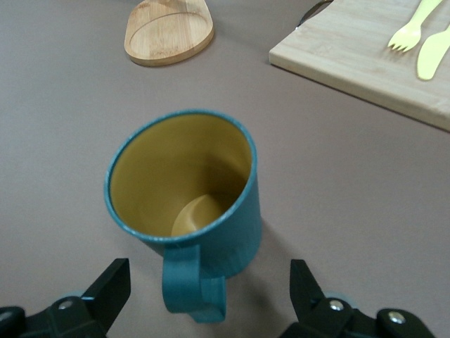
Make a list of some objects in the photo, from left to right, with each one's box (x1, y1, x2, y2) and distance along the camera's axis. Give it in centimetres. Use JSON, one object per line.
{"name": "blue mug", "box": [104, 110, 262, 323], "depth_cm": 21.4}
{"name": "wooden cutting board", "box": [124, 0, 214, 66], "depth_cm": 41.3}
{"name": "wooden cutting board", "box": [269, 0, 450, 131], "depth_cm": 30.7}
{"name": "yellow fork", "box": [387, 0, 442, 52], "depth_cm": 28.9}
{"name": "yellow knife", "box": [417, 25, 450, 80], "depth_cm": 27.4}

